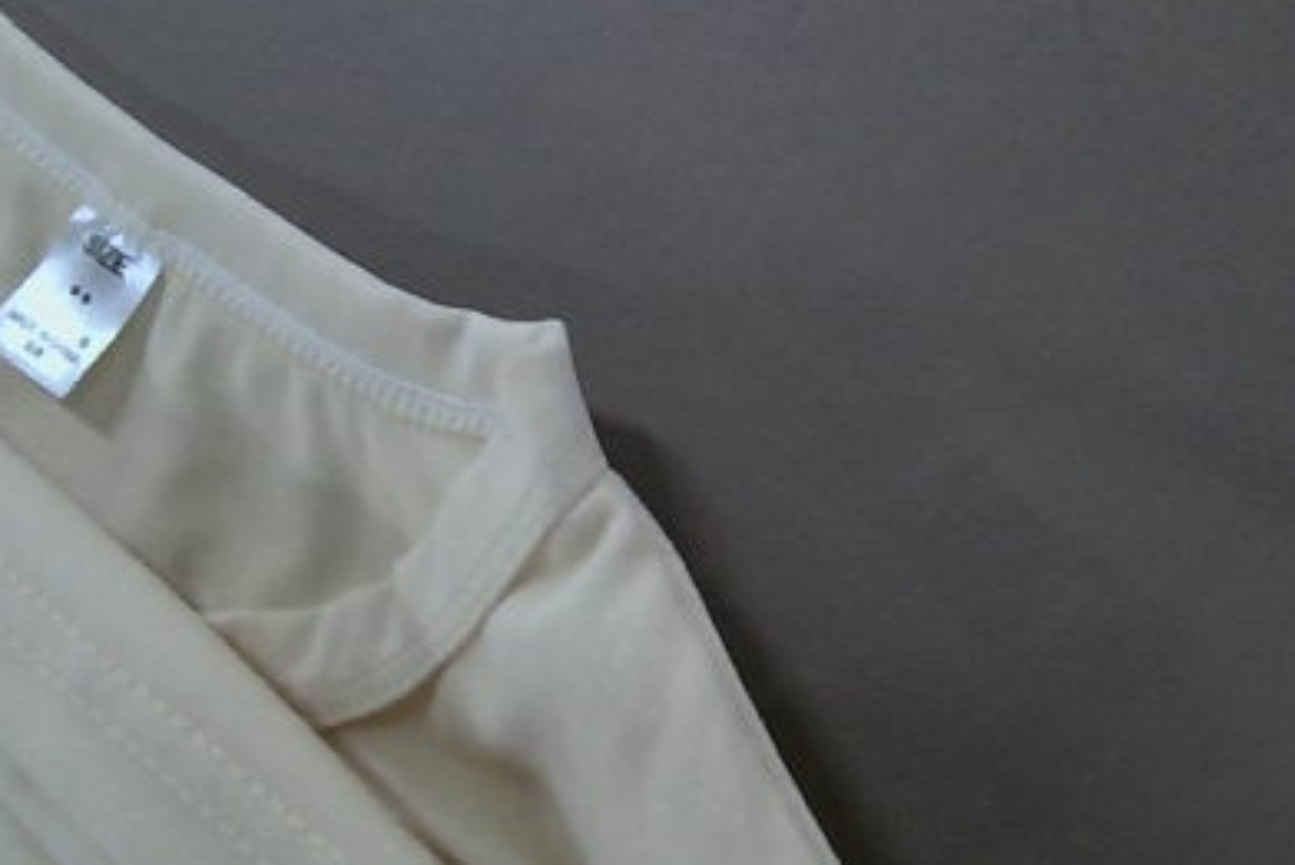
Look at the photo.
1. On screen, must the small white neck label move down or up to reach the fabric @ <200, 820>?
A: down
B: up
A: down
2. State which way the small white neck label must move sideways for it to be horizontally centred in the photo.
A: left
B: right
B: right
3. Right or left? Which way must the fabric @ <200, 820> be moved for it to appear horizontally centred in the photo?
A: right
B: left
A: right
